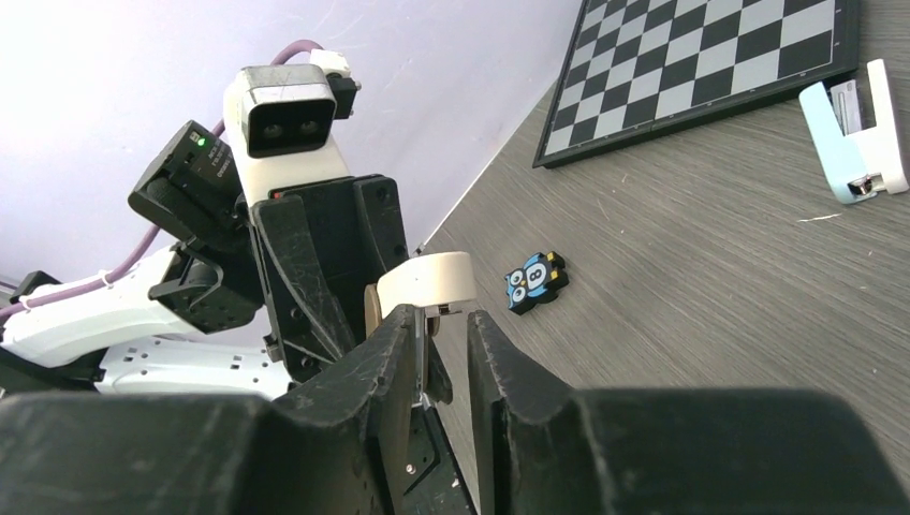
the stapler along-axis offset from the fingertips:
16.4cm.
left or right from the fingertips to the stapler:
Right.
